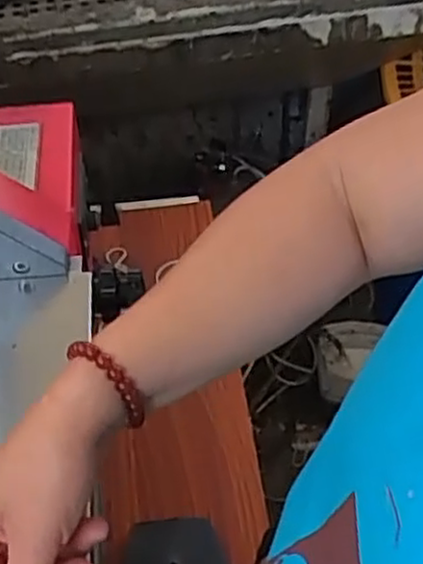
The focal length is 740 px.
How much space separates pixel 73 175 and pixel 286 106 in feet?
3.197

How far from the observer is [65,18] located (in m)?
0.991

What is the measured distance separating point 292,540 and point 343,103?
1208mm

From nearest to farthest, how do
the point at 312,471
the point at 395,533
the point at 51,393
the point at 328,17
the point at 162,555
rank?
the point at 395,533 → the point at 312,471 → the point at 51,393 → the point at 162,555 → the point at 328,17

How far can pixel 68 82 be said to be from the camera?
998 mm

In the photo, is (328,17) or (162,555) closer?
(162,555)

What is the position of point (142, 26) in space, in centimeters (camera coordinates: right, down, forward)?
(-9.1, -32.6, 97.3)

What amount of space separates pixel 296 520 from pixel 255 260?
0.144 metres

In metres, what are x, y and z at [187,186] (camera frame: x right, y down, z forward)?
(-0.046, -0.172, 1.363)

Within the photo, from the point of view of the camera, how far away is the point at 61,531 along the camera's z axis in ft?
1.097

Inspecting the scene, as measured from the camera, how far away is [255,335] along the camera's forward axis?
41.2 cm

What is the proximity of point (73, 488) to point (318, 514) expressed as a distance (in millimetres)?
114

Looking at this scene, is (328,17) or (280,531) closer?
(280,531)

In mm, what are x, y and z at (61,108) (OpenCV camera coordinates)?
(-140, -159, 684)

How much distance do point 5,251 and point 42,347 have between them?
2.97 inches

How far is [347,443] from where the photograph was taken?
0.939 feet

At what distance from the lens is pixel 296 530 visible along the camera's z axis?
0.319 meters

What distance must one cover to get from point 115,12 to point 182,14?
0.290 feet

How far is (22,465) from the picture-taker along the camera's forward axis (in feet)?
1.098

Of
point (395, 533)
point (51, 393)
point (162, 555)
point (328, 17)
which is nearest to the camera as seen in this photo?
point (395, 533)

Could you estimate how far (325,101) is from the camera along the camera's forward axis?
4.603 feet

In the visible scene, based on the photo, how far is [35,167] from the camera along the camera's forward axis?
64.4cm

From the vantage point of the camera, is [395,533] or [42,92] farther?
[42,92]
